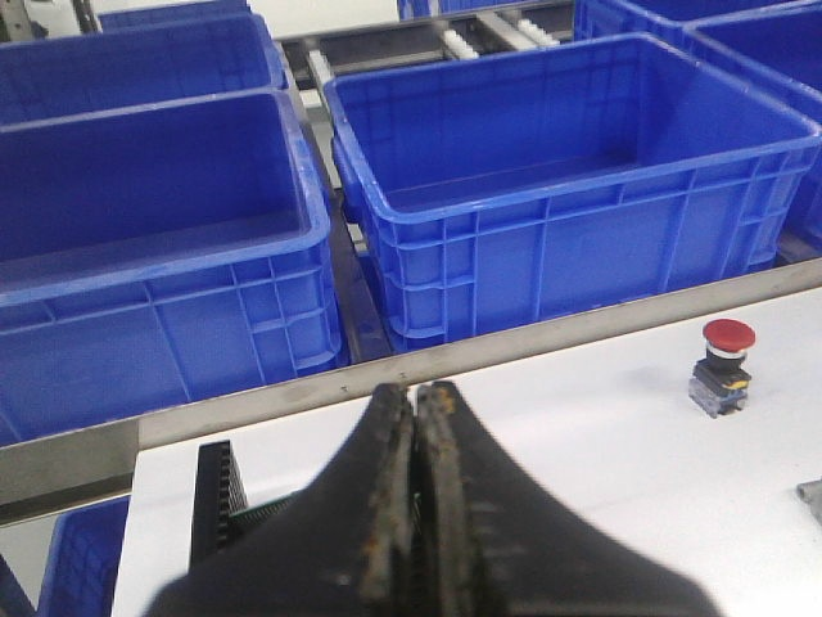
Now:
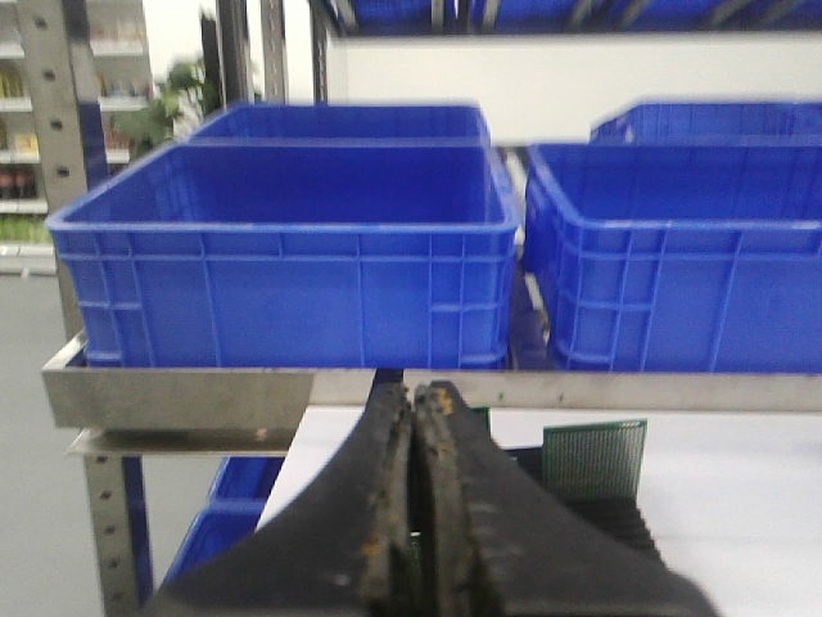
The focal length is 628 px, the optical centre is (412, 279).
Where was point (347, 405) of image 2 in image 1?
[183, 440]
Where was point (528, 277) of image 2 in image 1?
[351, 226]
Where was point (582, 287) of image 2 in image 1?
[405, 274]
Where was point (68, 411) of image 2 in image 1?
out of view
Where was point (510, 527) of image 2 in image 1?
on the gripper
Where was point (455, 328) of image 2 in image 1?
[282, 341]
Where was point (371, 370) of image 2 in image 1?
[202, 403]
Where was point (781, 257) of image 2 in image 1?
[586, 210]
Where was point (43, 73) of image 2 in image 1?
out of view
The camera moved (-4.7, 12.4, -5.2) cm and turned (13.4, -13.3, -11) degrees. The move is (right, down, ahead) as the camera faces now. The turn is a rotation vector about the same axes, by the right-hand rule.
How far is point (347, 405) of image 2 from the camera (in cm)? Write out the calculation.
In image 1: (183, 440)
Lens distortion: small
With the camera's turn undone = (183, 440) rotated by (-13.4, 13.3, 11) degrees = (285, 558)
Disparity in y = 558 - 405 = 153 px
Pixels from centre = 558 - 279 = 279 px
Depth = (focal length * move down - pixels from centre * move ahead) / disparity = (628 * 12.4 - 279 * (-5.2)) / 153 = (7787.2 - (-1450.8)) / 153 = 9238 / 153 = 60.4 cm
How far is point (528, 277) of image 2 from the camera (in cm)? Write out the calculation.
In image 1: (351, 226)
Lens distortion: small
With the camera's turn undone = (351, 226) rotated by (-13.4, 13.3, 11) degrees = (494, 377)
Disparity in y = 377 - 277 = 100 px
Pixels from centre = 377 - 279 = 98 px
Depth = (focal length * move down - pixels from centre * move ahead) / disparity = (628 * 12.4 - 98 * (-5.2)) / 100 = (7787.2 - (-509.6)) / 100 = 8296.8 / 100 = 83.0 cm
